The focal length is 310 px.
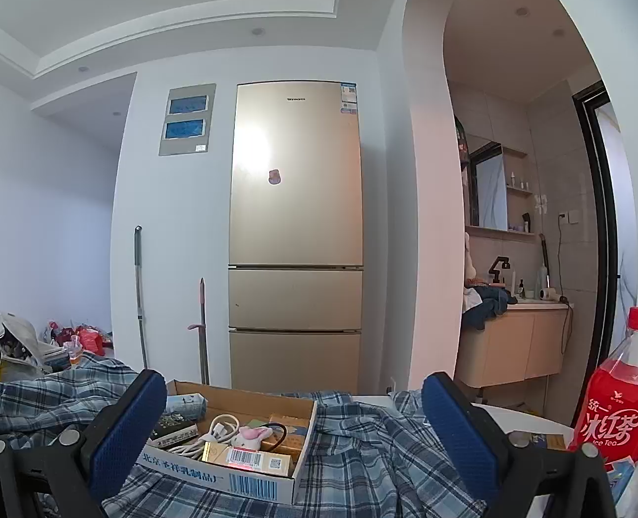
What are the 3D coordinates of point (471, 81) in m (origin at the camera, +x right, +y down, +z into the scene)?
(1.102, -1.270, 1.693)

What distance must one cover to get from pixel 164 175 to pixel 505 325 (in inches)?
80.73

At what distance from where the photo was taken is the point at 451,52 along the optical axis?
1.450m

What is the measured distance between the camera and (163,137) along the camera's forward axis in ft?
5.386

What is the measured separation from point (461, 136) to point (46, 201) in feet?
11.140

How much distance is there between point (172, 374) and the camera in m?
1.608

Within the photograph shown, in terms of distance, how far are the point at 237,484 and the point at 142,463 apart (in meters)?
0.122

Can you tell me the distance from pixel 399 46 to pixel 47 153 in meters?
3.102

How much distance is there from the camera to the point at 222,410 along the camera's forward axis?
41.6 centimetres

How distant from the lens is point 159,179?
64.44 inches

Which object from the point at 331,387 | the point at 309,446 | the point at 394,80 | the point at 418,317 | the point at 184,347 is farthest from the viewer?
the point at 184,347

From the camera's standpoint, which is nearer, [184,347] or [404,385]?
[404,385]

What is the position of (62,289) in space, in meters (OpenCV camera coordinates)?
(-2.595, 0.256, 2.279)

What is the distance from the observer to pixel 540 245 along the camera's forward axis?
5.690 ft

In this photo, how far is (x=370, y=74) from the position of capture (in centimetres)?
175.2

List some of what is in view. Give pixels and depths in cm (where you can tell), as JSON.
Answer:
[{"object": "box", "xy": [244, 487], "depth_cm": 23.0}, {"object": "red ice tea bottle", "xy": [621, 399]}, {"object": "white cable", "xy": [219, 427]}, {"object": "small pink plush toy", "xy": [249, 437], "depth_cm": 29.5}, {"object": "white table", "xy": [515, 414], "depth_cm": 39.8}]

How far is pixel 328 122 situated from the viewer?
1.181 m

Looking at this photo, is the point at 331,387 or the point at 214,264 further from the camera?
the point at 214,264
